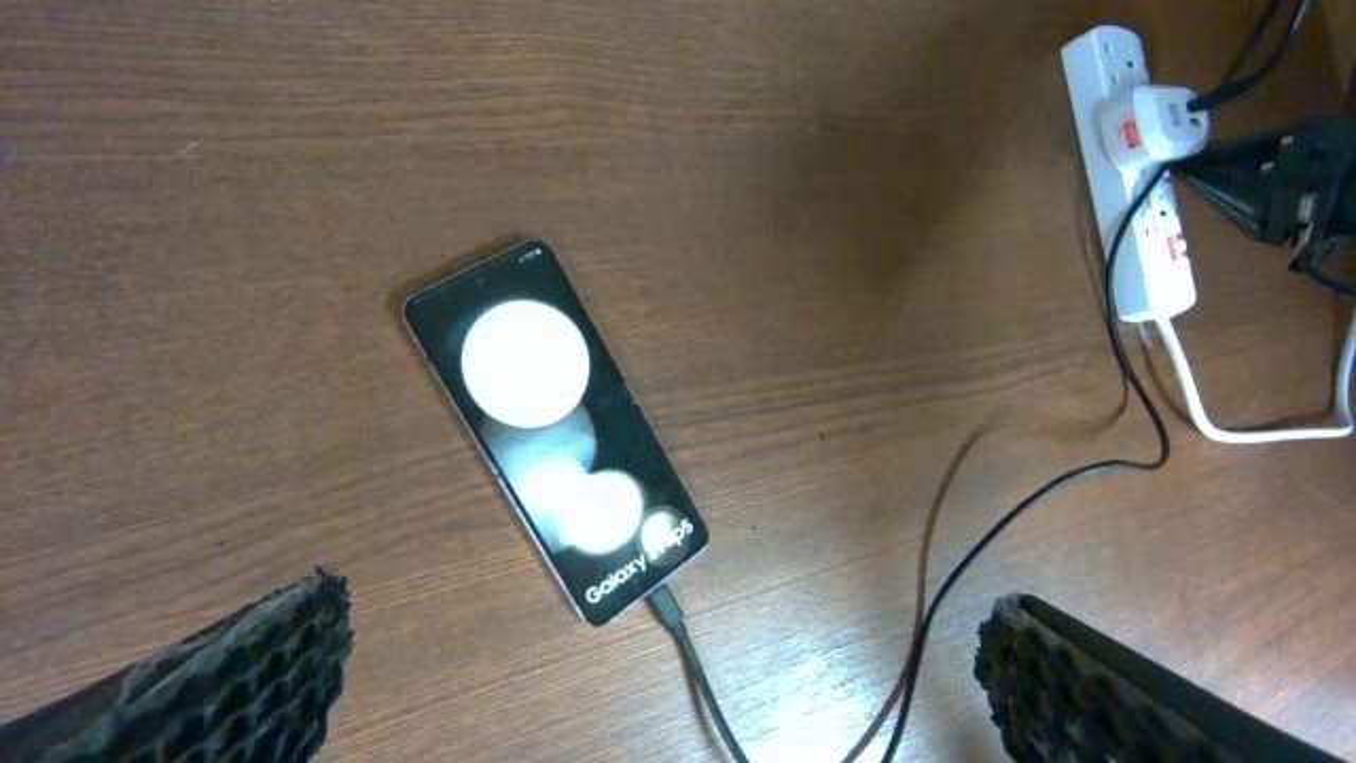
Query: does moving the short white power strip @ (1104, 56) to the phone mean bringing it closer to the camera or farther from the camera?
Result: closer
Query: If the robot picked up the phone, which way would it have to carry it in the image to reach the short white power strip, down or up?
Result: up
Query: Is the short white power strip on the right-hand or left-hand side of the phone in this picture?
Result: right
Query: Robot gripper fingers open to 0.1 m: is the phone narrow enough to fit between them?
Result: Yes
